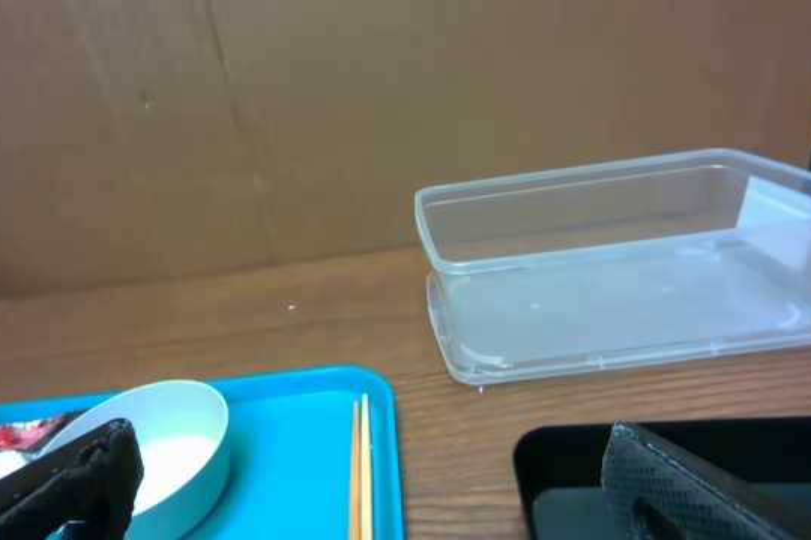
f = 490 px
Pushing it toward the image centre, which direction does the bowl @ <174, 410> go: right or left? Answer in JSON. Answer: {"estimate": "right"}
Which half of the photo would you search to find the part of the black tray @ <789, 455>, right or left? Answer in JSON. Answer: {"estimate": "right"}
